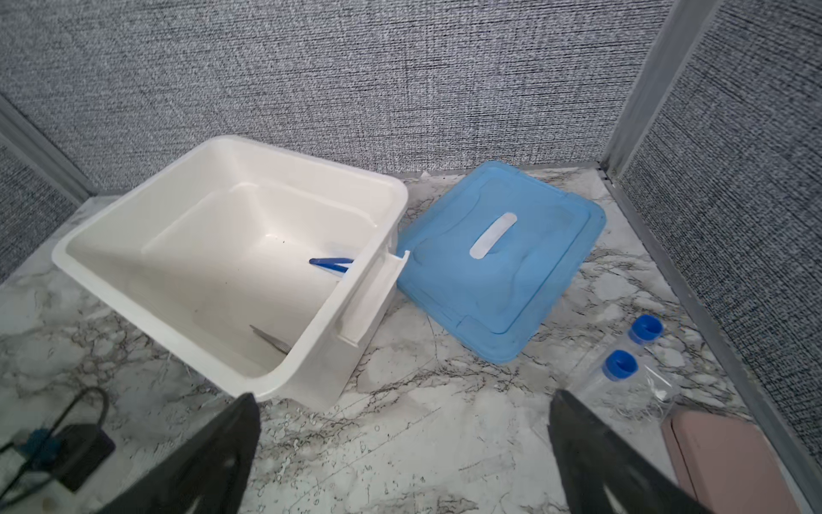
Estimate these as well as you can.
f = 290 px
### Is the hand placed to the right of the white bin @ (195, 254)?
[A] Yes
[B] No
A

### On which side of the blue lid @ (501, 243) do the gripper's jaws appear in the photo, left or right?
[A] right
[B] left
B

